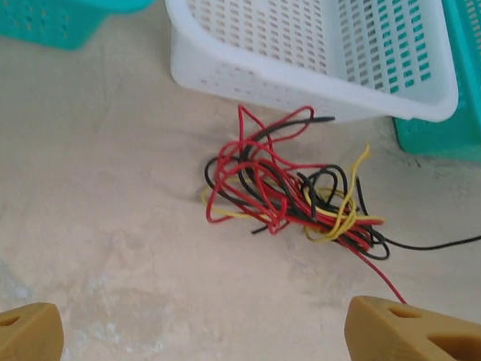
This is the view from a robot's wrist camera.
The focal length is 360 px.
Would you be wrong to say the white basket at 344,39 is in neither the centre nor the right of the picture?
a: yes b: no
a

Starting at the middle of the photo, does the path to the teal basket at 14,7 head towards or away from the left border?
a: away from b: towards
b

